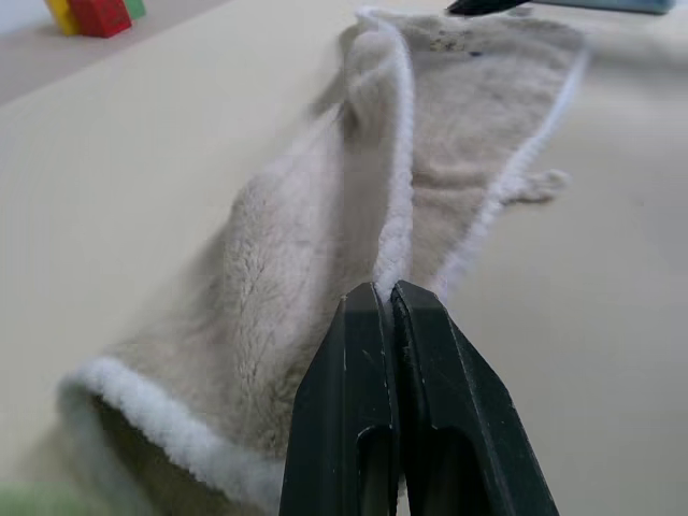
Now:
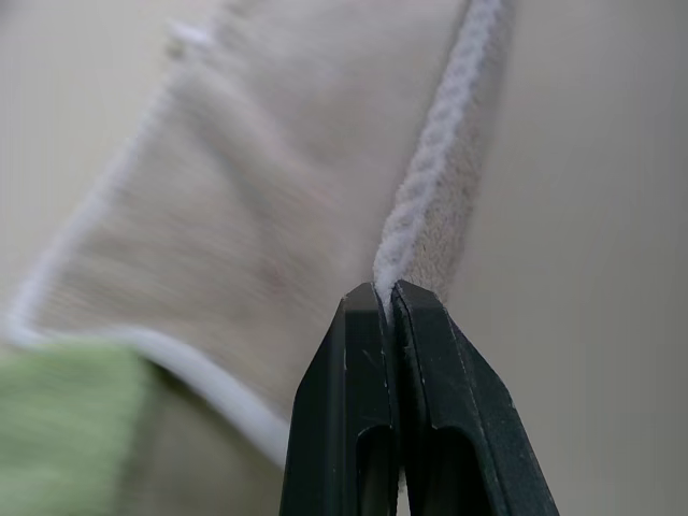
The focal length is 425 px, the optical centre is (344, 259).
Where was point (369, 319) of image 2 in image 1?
on the gripper
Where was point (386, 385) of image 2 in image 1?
on the gripper
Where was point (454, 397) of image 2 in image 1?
on the gripper
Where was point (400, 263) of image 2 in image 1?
moved
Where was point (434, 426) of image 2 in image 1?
on the gripper
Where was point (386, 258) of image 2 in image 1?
moved
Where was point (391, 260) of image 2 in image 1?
moved
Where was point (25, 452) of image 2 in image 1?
out of view
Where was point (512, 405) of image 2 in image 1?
on the gripper
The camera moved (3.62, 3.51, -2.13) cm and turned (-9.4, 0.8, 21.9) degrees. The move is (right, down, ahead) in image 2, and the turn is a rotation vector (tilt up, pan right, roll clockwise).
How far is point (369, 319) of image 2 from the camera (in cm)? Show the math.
In image 1: it moves with the camera, so can't triangulate
Depth ≈ 7.5 cm
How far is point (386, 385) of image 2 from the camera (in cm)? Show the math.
In image 1: it moves with the camera, so can't triangulate
Depth ≈ 6.3 cm
